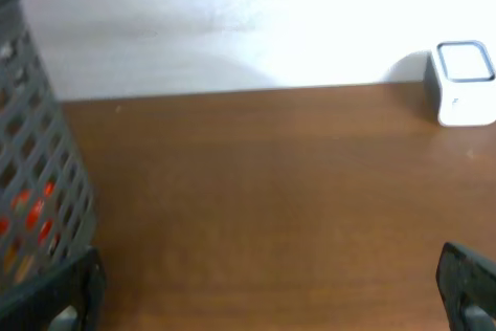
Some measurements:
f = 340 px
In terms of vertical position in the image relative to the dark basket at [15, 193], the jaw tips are further down.
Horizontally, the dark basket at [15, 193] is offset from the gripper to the left.
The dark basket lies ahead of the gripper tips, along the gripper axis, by 5.9 in.
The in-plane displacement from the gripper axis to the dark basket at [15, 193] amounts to 8.0 in left and 3.1 in down.
